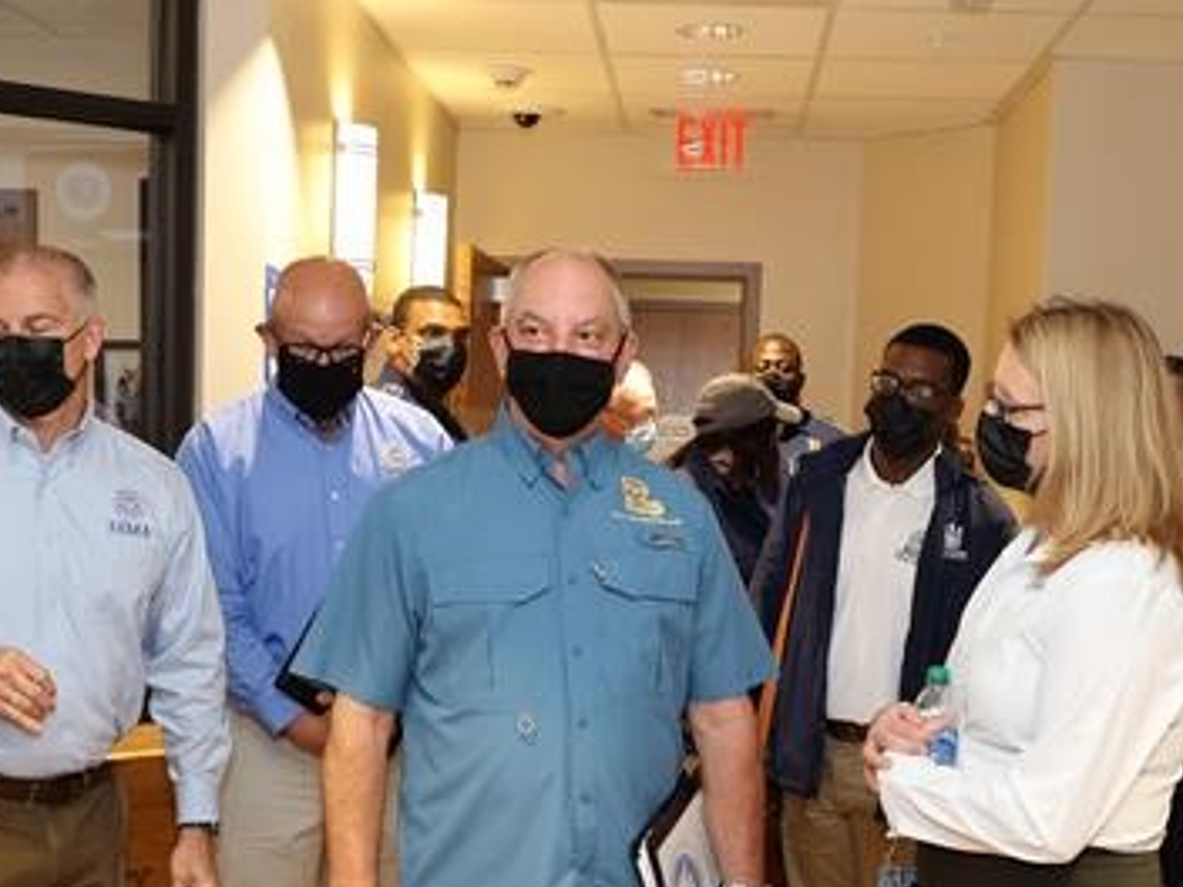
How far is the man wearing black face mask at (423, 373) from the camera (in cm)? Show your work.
Opposite edges: (449, 291), (445, 432)
Actual span ~ 32.7 cm
Span in the image = sqrt((449 - 445)**2 + (432 - 291)**2) = 141 px
Focal length ~ 1970 px
Depth = focal length * actual span / span in the image = 1970 * 32.7 / 141 = 456.9 cm
